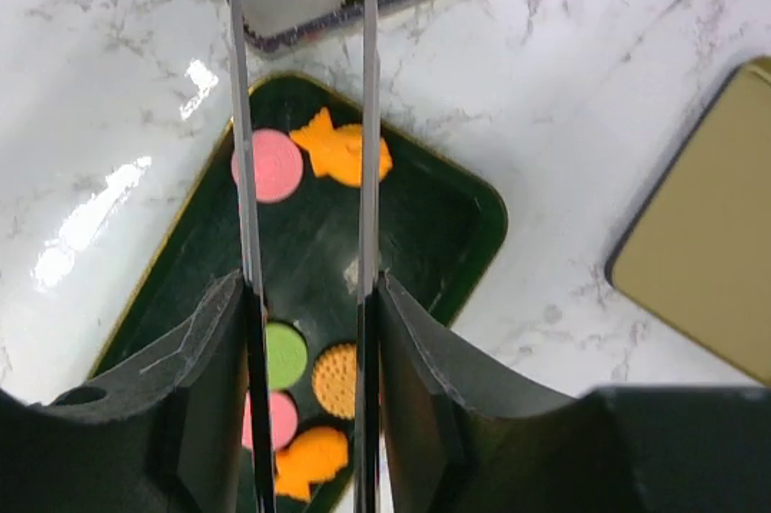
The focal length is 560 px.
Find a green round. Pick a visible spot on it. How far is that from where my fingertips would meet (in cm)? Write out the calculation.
Where the fingertips would meet: at (312, 289), depth ≈ 14.9 cm
Green round: at (288, 356), depth ≈ 36.2 cm
Ahead = object depth − fingertip depth = 36.2 − 14.9 = 21.3 cm
Right of the fingertips ≈ -1.8 cm
Down from the fingertips ≈ 7.3 cm
Straight-line distance = √(ahead² + right² + down²) = √(21.3² + (-1.8)² + 7.3²) = 22.6 cm
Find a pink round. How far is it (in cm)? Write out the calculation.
Position in the image: (279, 159)
Opposite edges: (278, 132), (278, 200)
Size in the image = 200 − 132 = 68 px
Actual size ≈ 4.3 cm
Distance from the camera = focal length × actual size / size in the image = 560 × 4.3 / 68 = 35.4 cm
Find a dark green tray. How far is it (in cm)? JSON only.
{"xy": [441, 216], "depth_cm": 36.3}
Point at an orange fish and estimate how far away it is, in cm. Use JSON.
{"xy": [336, 149], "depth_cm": 34.0}
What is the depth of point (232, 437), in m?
0.110
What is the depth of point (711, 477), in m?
0.031
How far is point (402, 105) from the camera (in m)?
0.357
